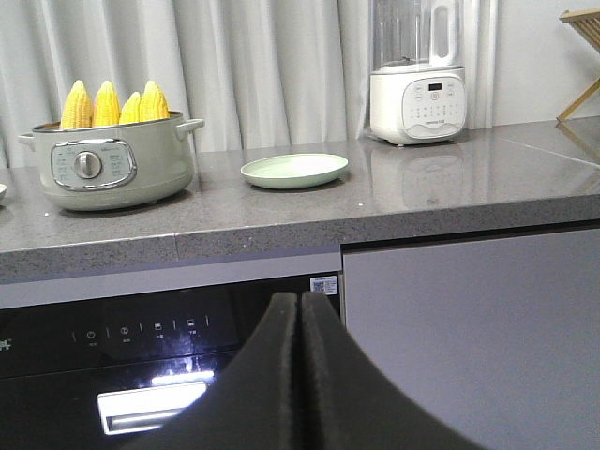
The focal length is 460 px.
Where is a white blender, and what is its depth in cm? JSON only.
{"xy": [417, 76], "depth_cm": 103.7}
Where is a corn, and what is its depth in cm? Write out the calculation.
Pixel: (112, 103)
Edges: (95, 103), (119, 103)
Apparent size = 119 − 95 = 24 px
True size ≈ 4.2 cm
Distance from the camera = focal length × true size / apparent size = 460 × 4.2 / 24 = 80.5 cm
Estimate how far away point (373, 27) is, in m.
1.150
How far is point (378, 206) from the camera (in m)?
0.687
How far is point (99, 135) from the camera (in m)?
0.694
